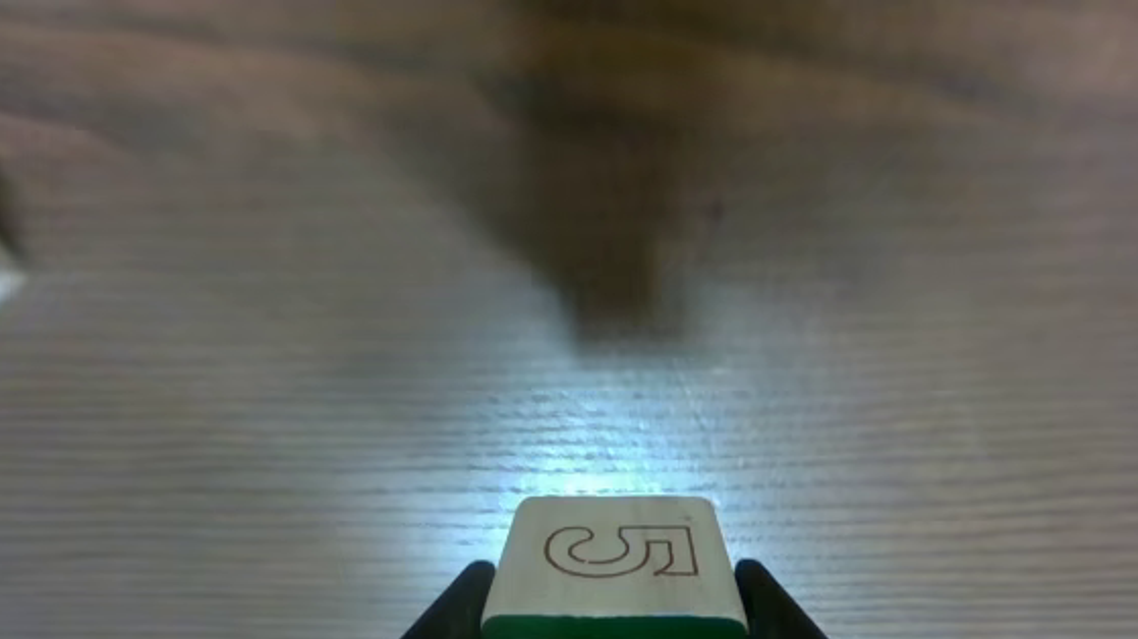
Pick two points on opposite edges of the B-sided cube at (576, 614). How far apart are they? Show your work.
Real span ≈ 2.9 cm
Edges: (485, 614), (744, 614)
Span in pixels = 744 - 485 = 259 px
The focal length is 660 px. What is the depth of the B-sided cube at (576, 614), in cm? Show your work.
Depth = focal length × real span / span in pixels = 660 × 2.9 / 259 = 7.4 cm
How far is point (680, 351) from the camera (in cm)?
15.0
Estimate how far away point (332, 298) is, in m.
0.147
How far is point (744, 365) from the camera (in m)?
0.151
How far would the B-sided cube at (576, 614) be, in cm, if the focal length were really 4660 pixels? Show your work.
Depth = focal length × real span / span in pixels = 4660 × 2.9 / 259 = 52.2 cm
